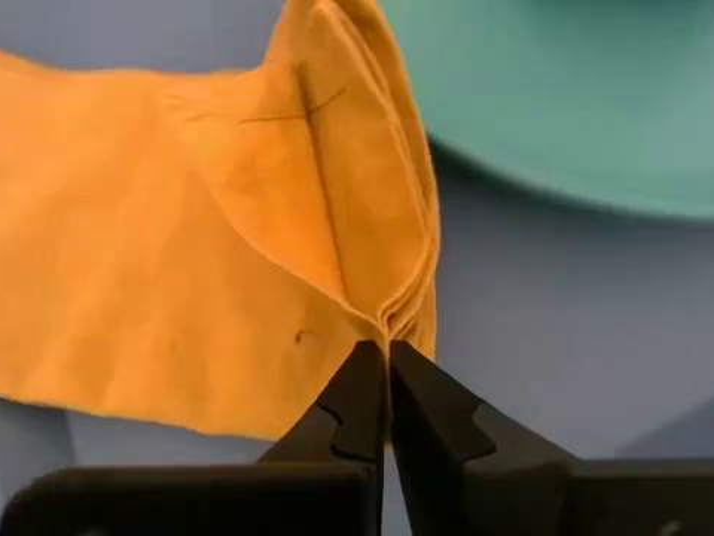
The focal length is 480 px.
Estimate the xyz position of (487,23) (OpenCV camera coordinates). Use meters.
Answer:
(0.047, -0.088, 0.176)

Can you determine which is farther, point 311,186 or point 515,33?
point 515,33

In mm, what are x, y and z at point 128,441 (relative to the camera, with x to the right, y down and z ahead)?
(-70, 53, 142)

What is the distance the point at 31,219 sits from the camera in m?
0.146

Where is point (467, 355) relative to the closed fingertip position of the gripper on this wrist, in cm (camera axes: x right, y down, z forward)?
(2.8, 0.6, 3.6)

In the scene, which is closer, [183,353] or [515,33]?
[183,353]

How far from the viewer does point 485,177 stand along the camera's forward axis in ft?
0.528

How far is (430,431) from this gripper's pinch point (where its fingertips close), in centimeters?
4.0

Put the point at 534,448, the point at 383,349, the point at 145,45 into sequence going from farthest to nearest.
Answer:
the point at 145,45
the point at 383,349
the point at 534,448

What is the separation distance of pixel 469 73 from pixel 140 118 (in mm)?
112

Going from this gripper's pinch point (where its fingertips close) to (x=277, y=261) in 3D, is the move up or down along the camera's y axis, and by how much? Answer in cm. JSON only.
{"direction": "up", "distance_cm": 2.2}

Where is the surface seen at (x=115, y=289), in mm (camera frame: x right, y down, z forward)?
(-74, 7, 143)

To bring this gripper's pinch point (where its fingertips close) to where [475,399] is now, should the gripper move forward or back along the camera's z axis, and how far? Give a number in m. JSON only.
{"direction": "back", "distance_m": 0.033}

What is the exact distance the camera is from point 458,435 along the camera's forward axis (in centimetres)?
6.5

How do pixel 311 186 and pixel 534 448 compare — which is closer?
pixel 534 448

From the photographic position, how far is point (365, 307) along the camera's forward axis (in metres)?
0.119

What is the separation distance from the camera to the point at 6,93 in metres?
0.158

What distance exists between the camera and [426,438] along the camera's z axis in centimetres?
7.2

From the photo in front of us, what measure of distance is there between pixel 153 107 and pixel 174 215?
3.8cm

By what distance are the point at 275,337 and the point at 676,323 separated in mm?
117

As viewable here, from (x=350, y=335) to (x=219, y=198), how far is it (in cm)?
5.5

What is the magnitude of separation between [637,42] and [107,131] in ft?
0.595

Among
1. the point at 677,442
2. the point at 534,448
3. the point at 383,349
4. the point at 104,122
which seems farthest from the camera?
the point at 104,122

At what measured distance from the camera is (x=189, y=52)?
186 mm

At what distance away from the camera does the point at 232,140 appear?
138 mm

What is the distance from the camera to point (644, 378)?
0.141m

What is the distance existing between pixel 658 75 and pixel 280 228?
13.7 cm
